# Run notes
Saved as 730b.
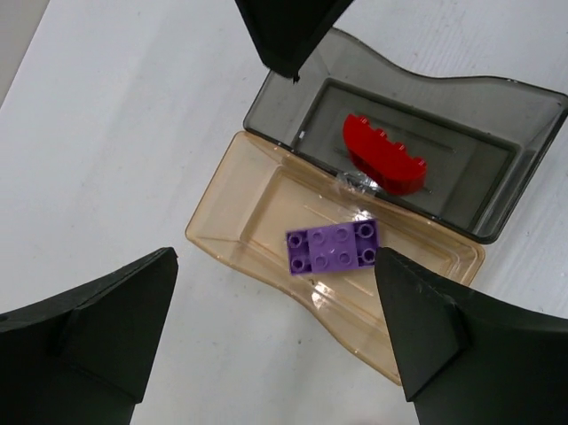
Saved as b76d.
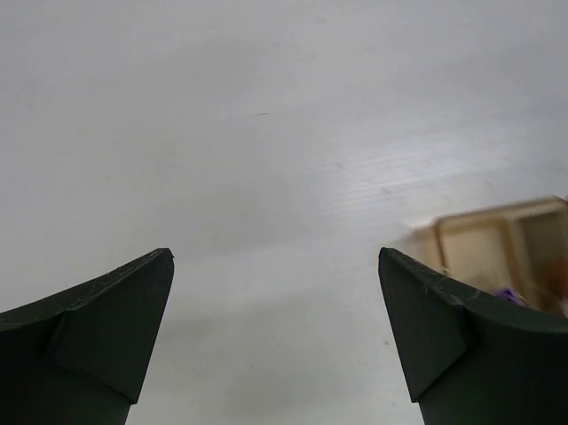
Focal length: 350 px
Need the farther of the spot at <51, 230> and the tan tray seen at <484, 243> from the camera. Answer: spot at <51, 230>
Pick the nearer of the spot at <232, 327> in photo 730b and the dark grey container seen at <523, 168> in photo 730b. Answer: dark grey container seen at <523, 168> in photo 730b
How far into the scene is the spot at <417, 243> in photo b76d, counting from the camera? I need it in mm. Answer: 277
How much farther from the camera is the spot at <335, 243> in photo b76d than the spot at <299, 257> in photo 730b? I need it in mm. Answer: 46
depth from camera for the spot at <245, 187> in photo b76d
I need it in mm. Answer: 298
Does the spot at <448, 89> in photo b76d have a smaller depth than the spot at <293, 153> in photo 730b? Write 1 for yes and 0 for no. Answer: 0
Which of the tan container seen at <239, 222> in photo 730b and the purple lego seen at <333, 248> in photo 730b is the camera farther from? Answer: tan container
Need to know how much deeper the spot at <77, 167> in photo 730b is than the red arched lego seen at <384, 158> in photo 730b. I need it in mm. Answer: 153
